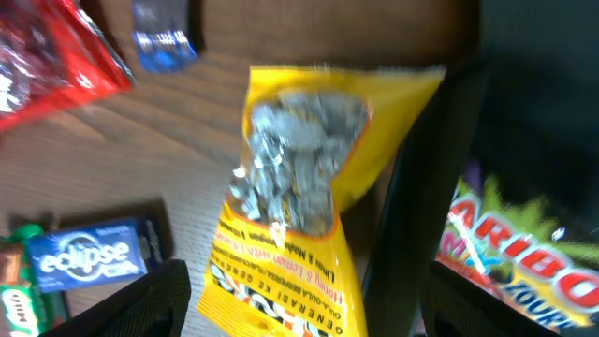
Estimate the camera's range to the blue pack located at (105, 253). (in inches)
7.3
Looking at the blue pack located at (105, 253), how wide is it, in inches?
1.5
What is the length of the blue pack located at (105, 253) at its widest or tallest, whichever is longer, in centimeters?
7.9
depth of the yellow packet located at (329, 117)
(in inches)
5.1
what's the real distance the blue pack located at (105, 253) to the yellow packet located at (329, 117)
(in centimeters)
16.1
